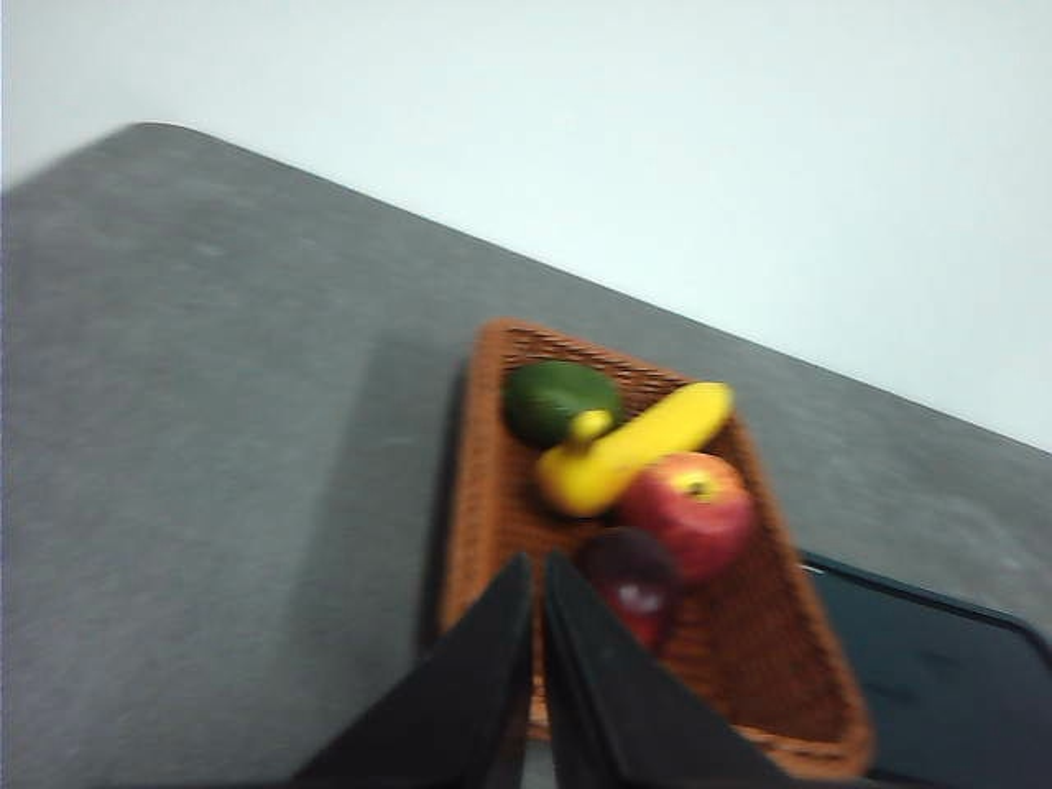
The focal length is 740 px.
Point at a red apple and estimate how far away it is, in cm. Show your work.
Pixel: (691, 512)
Edge pixels: (648, 469), (740, 551)
Span in the image = sqrt((740 - 648)^2 + (551 - 469)^2) = 123 px
Physical span: about 6.4 cm
Distance = focal length * physical span / span in the image = 740 * 6.4 / 123 = 38.5 cm
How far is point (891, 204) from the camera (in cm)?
74.8
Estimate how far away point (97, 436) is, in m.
0.365
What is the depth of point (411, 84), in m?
0.677
